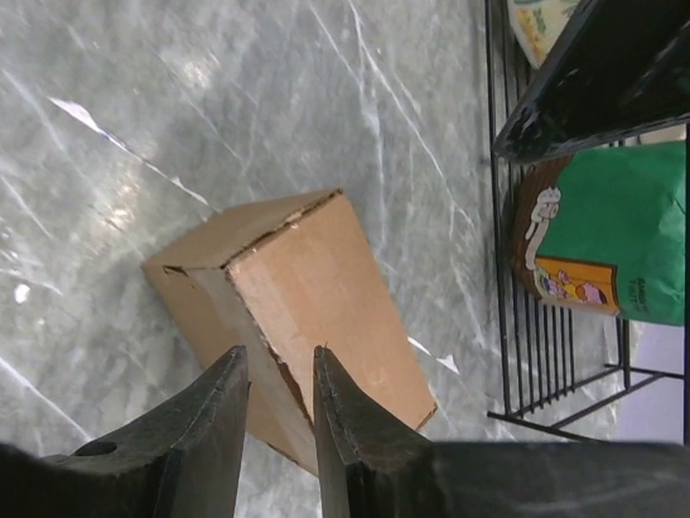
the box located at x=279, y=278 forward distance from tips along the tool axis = 0.034 meters.
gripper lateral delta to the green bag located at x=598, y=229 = Right 0.209 meters.
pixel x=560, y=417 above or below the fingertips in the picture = Below.
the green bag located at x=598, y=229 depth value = 0.333 meters.
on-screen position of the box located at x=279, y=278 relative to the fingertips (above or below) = Above.
